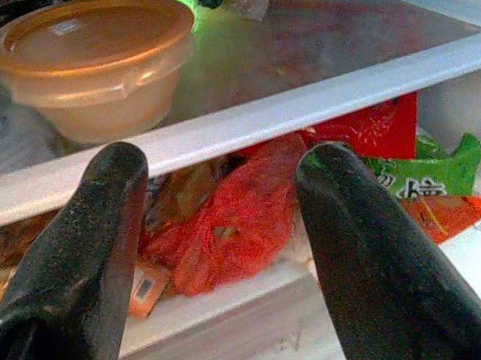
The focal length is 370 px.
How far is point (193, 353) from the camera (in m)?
0.440
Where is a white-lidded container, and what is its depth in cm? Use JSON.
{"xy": [96, 62], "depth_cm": 20.3}
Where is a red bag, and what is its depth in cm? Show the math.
Pixel: (250, 207)
Edge pixels: (216, 189), (274, 258)
Apparent size = √((274 − 216)² + (258 − 189)²) = 90 px
Physical size ≈ 8.4 cm
Depth = focal length × physical size ÷ apparent size = 370 × 8.4 ÷ 90 = 34.5 cm
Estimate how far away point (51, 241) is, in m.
0.064
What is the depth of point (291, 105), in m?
0.260
